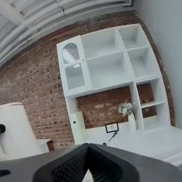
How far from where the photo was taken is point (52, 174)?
1.55 inches

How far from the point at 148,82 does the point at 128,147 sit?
88.7 centimetres

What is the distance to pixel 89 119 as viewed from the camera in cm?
116.8

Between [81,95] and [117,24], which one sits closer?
[81,95]

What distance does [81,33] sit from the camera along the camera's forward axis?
137.8 centimetres

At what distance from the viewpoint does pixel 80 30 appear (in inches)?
54.85

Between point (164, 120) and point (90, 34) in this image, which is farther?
point (90, 34)

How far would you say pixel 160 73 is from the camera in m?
0.781

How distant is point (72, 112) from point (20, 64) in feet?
5.521

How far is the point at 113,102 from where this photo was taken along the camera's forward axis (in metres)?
1.139

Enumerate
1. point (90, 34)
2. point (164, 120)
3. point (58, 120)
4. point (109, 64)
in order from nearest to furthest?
point (164, 120), point (90, 34), point (109, 64), point (58, 120)

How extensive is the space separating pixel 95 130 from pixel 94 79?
66.3 centimetres

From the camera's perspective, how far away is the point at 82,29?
1.387m

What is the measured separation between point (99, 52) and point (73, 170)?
1.275 meters

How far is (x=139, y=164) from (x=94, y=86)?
3.186ft

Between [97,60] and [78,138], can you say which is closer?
[78,138]

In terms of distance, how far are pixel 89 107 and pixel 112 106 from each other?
306 mm

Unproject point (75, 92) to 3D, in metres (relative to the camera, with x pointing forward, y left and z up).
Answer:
(0.892, 0.154, -0.016)

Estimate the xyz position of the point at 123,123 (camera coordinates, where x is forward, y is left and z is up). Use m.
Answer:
(1.005, -0.398, -0.395)

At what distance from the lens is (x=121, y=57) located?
0.966m

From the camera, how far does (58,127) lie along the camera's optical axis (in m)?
1.237

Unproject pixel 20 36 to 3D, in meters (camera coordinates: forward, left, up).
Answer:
(1.291, 1.302, 1.074)

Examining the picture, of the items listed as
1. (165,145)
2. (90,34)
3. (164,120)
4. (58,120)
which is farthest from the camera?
(58,120)
